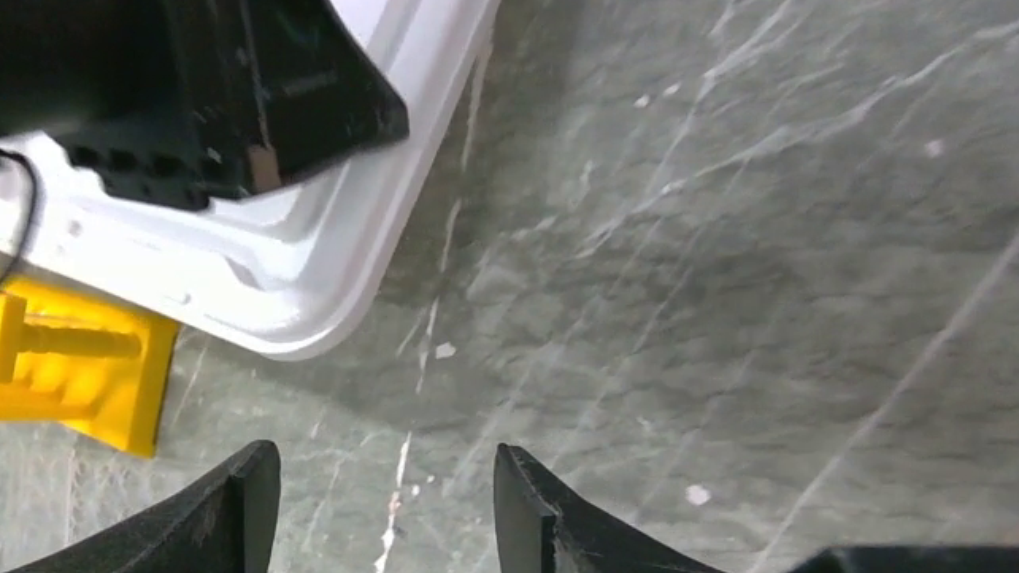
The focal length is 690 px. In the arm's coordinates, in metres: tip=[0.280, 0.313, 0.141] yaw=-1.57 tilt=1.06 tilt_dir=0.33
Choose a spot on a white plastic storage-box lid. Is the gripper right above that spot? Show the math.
White plastic storage-box lid: at (262, 269)
Where the gripper would land: (570, 455)
Offset right in the picture ≈ -0.085 m
Offset up in the picture ≈ 0.065 m
Picture right, in the arm's axes = (cos(yaw), sin(yaw)) = (cos(-1.57), sin(-1.57)) = (0.001, -1.000)
Picture up, in the arm's axes = (-sin(yaw), cos(yaw)) = (1.000, 0.001)
Move = offset right × picture right + offset up × picture up = -0.085 × (0.001, -1.000) + 0.065 × (1.000, 0.001) = (0.065, 0.085) m
Goal = tip + move = (0.280, 0.313) + (0.065, 0.085) = (0.345, 0.398) m
Length of the move = √(0.065² + 0.085²) = 0.107 m
Lined up (within 0.02 m)? 0.107 ≥ 0.02, so no
